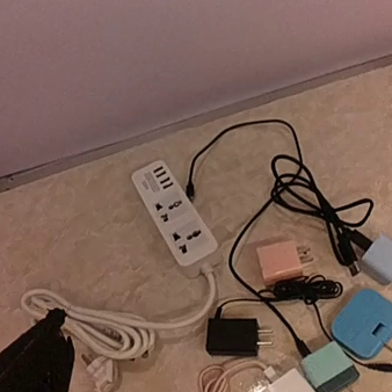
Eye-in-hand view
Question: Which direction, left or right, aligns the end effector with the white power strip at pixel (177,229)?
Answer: My answer: left.

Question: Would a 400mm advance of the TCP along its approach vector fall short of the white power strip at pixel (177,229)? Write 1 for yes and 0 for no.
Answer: 0

